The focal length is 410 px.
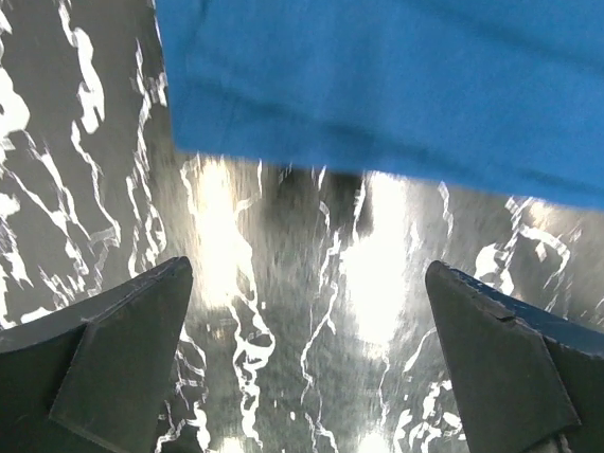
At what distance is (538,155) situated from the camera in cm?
22.9

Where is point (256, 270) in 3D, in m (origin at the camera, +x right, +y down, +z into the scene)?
(-0.028, 0.028, 0.263)

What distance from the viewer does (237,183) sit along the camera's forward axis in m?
0.251

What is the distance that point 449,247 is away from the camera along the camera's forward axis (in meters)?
0.257

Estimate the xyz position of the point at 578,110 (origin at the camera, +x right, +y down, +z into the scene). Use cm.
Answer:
(15.4, -6.5, 22.3)

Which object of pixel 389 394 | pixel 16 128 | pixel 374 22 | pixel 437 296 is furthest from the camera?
pixel 389 394

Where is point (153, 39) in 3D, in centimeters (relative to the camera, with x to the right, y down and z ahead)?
(-8.5, -10.7, 23.5)

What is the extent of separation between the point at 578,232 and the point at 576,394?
0.751 ft

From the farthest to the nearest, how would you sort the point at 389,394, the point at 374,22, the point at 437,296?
the point at 389,394 → the point at 374,22 → the point at 437,296

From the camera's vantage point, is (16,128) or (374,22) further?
(16,128)

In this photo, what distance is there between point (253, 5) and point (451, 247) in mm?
181

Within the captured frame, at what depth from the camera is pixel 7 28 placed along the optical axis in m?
0.235

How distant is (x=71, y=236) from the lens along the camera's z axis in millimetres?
260

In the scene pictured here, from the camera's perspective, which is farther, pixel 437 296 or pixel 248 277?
pixel 248 277

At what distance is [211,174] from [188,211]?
2.7 centimetres

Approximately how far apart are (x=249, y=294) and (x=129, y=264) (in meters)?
0.078

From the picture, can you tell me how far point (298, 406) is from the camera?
283mm

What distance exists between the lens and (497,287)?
0.859 ft

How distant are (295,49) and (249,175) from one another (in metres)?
0.076

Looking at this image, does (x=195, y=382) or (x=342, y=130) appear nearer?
(x=342, y=130)

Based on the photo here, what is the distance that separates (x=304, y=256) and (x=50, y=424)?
0.633 ft

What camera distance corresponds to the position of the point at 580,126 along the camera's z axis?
22.4 cm

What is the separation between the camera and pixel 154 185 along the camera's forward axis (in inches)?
9.95
